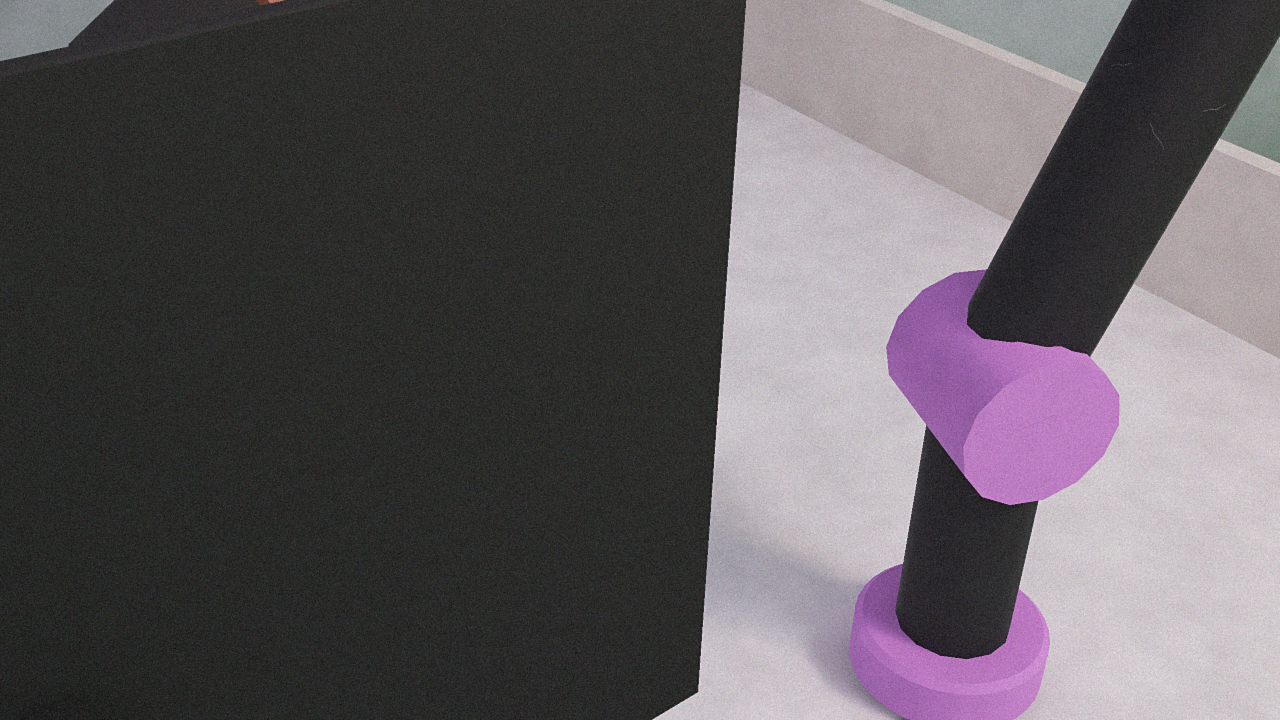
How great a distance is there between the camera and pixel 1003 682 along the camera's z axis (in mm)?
761

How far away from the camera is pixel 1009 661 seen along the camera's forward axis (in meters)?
0.773

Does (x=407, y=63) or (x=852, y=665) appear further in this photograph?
(x=852, y=665)

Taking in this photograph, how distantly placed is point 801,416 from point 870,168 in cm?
41.7

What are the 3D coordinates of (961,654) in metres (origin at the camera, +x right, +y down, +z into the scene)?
(0.171, 0.157, 0.772)

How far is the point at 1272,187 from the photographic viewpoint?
105.9 cm

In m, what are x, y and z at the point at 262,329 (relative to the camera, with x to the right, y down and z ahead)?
(-0.103, -0.008, 0.395)

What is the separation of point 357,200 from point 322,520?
4.10 inches

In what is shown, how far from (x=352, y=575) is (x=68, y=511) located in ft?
0.334

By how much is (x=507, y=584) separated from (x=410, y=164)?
0.172 m

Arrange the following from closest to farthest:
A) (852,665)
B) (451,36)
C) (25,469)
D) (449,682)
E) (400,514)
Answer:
1. (25,469)
2. (451,36)
3. (400,514)
4. (449,682)
5. (852,665)

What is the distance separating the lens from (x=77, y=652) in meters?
0.404

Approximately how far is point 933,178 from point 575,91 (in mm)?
957

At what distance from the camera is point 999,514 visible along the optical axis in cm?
72.0

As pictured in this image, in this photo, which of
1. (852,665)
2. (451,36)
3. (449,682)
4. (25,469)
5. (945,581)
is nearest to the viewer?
(25,469)

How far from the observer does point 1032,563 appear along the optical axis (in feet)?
2.930

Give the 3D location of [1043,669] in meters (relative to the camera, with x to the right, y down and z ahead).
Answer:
(0.218, 0.167, 0.785)

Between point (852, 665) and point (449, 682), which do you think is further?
point (852, 665)

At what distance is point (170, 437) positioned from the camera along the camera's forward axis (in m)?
0.392

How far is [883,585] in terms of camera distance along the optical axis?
32.30 inches

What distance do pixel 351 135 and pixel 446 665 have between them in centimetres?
20.8

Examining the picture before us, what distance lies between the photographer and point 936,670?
2.512 ft
